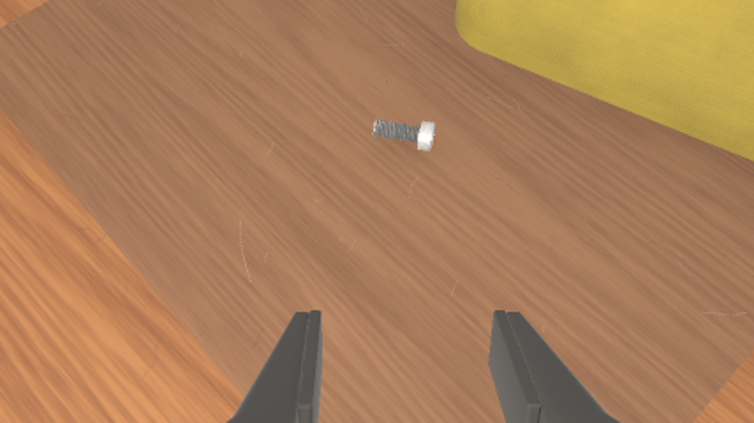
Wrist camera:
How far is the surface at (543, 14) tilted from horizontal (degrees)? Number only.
90
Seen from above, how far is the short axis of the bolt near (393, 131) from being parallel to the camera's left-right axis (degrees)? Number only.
79
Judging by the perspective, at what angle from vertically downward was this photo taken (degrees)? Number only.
29
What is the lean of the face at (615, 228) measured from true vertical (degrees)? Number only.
90
